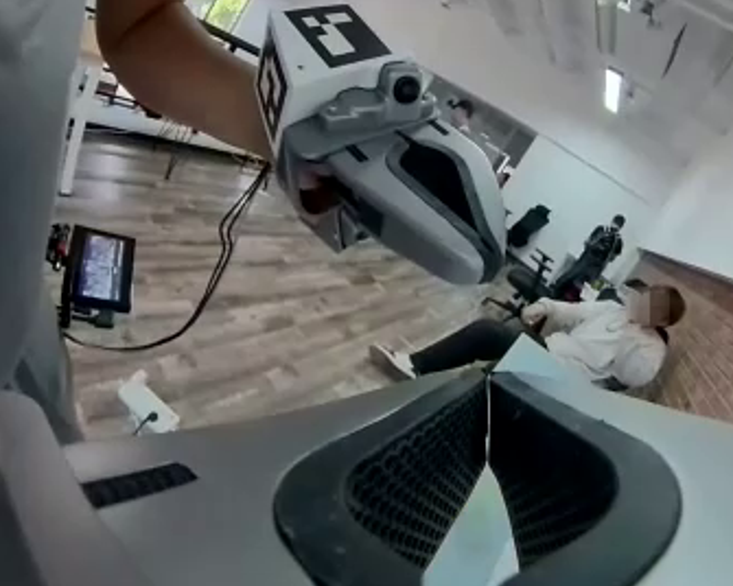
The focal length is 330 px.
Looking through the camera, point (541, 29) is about 3.24 m away.
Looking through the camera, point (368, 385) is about 1.71 m away.
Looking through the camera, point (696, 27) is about 1.08 m away.
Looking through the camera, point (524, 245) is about 4.56 m away.
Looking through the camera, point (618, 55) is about 1.82 m away.
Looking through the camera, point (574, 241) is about 4.11 m away.
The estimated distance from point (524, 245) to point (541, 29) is 3.35 m.
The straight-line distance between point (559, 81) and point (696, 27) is 3.06 m.
